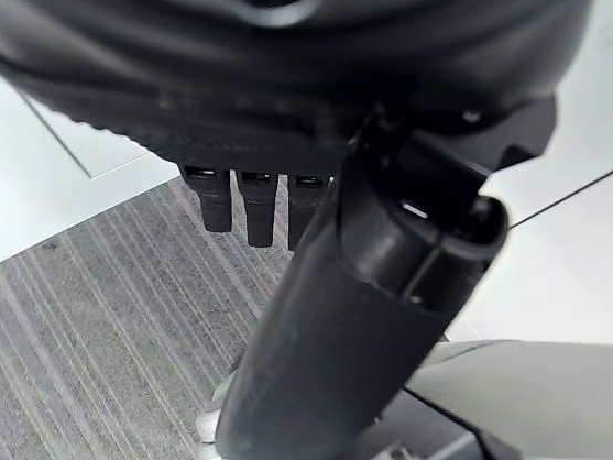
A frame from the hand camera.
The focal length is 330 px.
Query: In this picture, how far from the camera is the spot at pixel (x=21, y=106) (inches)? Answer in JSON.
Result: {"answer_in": 14.9}
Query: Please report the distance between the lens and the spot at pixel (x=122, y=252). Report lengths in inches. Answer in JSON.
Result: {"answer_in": 22.9}
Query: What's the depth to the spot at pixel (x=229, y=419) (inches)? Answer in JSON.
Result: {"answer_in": 3.2}
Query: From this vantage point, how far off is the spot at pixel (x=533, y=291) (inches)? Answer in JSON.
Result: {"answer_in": 15.9}
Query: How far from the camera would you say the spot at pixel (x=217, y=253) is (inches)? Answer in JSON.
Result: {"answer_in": 23.9}
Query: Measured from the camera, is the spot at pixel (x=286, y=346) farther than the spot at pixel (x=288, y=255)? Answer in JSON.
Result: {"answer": false}
